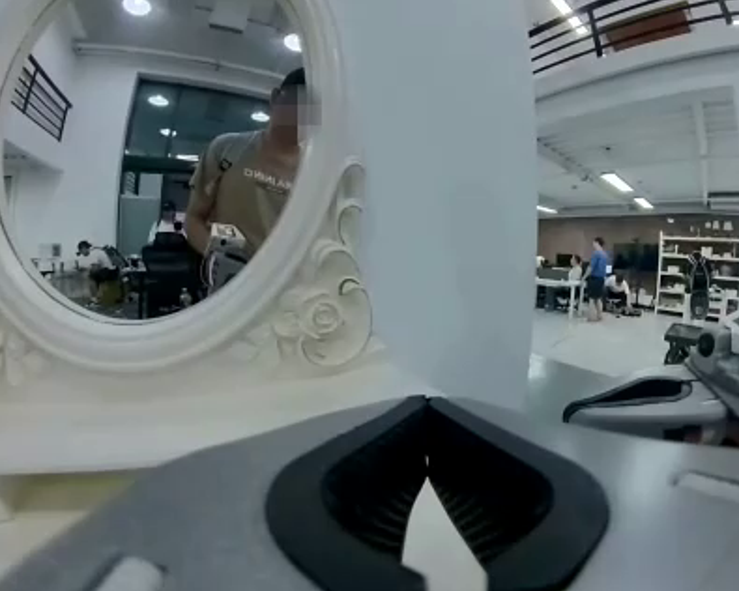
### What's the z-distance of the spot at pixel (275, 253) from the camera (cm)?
36.8 cm

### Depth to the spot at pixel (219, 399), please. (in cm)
36.6 cm

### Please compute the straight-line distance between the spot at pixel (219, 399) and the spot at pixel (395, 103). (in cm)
54.7 cm

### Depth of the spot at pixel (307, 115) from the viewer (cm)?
37.1 cm

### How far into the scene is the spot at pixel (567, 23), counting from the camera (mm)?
1756 mm

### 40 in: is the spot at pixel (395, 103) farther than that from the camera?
no

